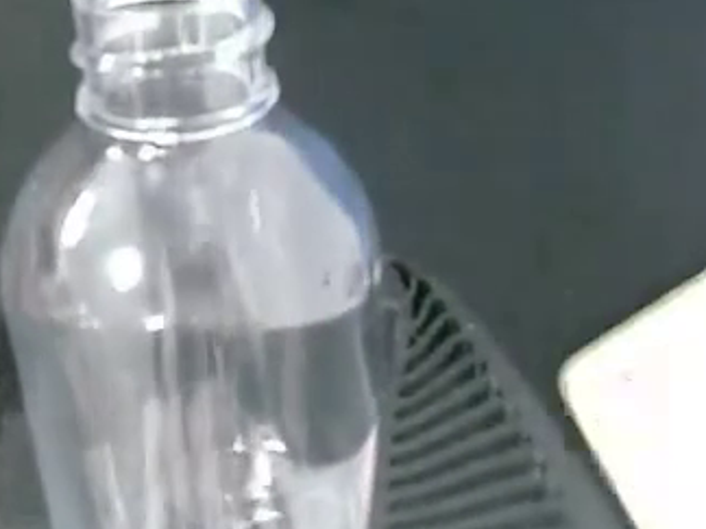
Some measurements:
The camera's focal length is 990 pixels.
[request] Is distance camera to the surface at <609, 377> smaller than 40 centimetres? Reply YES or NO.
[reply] YES.
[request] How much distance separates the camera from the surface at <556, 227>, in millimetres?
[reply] 252 millimetres.
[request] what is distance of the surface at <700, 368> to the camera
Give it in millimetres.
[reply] 255 millimetres.
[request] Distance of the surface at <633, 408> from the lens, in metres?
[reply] 0.251 metres.
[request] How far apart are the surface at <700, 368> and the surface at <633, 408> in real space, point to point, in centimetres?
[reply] 2.0 centimetres.
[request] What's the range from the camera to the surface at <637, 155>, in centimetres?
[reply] 25.5 centimetres.
